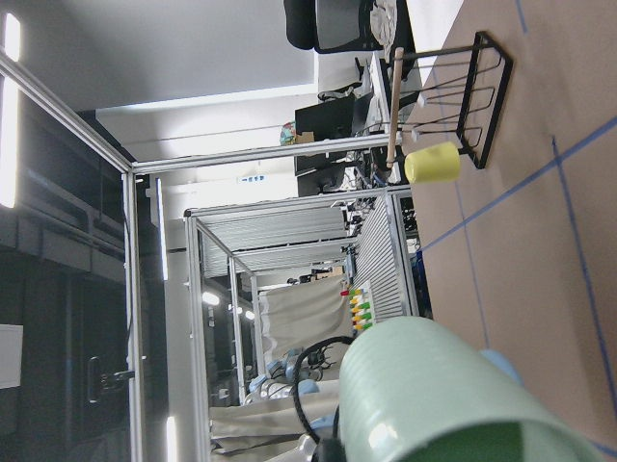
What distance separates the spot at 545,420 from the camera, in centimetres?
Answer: 13.1
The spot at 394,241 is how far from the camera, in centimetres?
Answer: 207.7
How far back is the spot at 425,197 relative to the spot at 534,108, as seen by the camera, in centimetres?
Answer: 63.5
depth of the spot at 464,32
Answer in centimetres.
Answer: 90.5
